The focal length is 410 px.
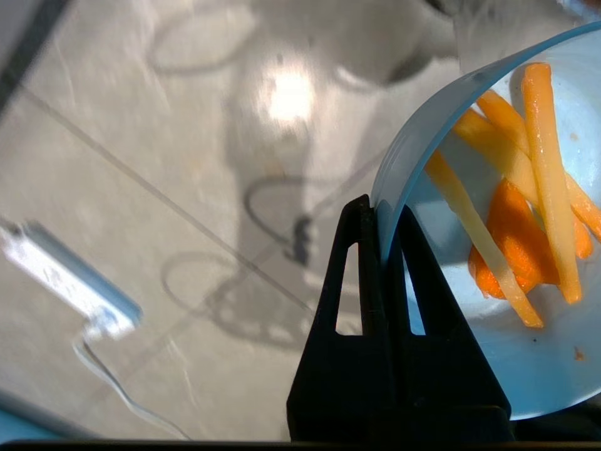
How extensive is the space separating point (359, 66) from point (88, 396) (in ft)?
2.73

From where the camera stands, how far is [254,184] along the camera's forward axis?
0.58 metres

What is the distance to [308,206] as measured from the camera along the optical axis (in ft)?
1.92

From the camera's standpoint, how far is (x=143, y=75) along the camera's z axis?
1.689 ft

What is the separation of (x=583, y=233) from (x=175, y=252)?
589 mm

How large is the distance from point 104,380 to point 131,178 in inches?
18.43

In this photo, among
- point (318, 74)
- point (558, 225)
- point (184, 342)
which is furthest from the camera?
point (184, 342)

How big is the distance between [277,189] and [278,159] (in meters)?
0.04

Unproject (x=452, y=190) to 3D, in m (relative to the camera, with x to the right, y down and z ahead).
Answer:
(0.049, -0.011, 0.128)

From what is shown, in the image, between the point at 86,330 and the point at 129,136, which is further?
the point at 86,330

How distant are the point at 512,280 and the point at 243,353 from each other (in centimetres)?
68.1

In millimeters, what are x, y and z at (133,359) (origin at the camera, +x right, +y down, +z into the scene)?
(-310, 250, 792)

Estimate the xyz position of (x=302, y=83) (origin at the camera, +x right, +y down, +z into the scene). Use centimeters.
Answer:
(0.4, -17.2, 49.8)

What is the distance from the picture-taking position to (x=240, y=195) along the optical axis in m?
0.59

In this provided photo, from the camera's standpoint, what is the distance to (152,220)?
2.041 feet

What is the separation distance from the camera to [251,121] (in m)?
0.53

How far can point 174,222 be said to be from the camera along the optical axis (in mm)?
621

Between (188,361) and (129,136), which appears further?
(188,361)

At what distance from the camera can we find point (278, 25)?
18.46 inches

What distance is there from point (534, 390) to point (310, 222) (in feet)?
1.56

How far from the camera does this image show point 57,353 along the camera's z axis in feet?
2.63

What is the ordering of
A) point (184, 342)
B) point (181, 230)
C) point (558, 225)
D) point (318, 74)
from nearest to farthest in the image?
point (558, 225), point (318, 74), point (181, 230), point (184, 342)
